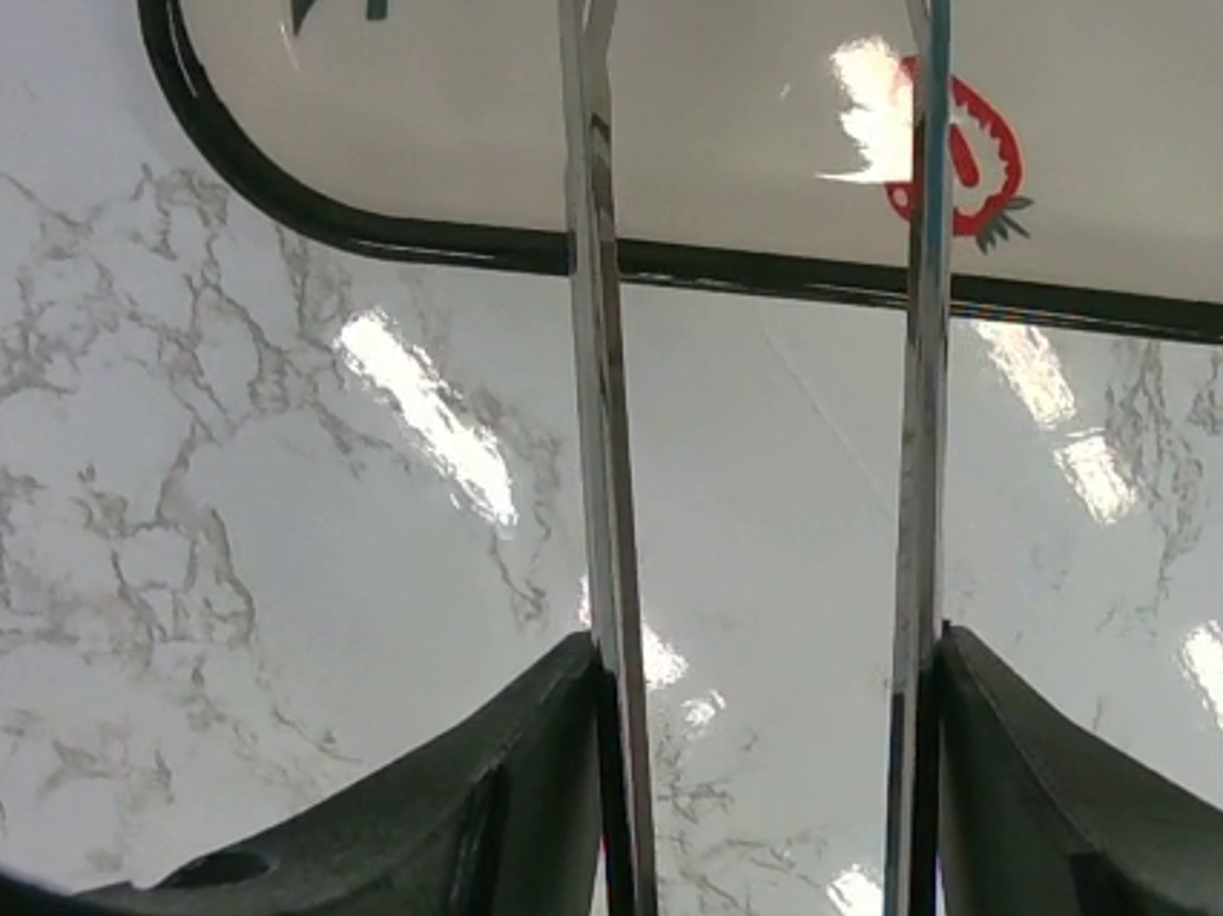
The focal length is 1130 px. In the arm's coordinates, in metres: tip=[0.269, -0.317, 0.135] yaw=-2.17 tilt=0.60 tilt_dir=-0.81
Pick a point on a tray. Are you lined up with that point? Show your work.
Tray: at (1215, 18)
Spot straight below the gripper: (699, 444)
Error right in the picture ≈ 0.114 m
Error up in the picture ≈ 0.092 m
Picture right, in the arm's axes = (cos(yaw), sin(yaw)) = (cos(-2.17), sin(-2.17)) = (-0.564, -0.826)
Picture up, in the arm's axes = (-sin(yaw), cos(yaw)) = (0.826, -0.564)
Move = error right * picture right + error up * picture up = 0.114 * (-0.564, -0.826) + 0.092 * (0.826, -0.564) = (0.012, -0.146) m
Target = tip + move = (0.269, -0.317) + (0.012, -0.146) = (0.281, -0.463) m
Distance to move = sqrt(0.012^2 + (-0.146)^2) = 0.146 m
Lined up (within 0.02 m)? 0.146 >= 0.02, so no
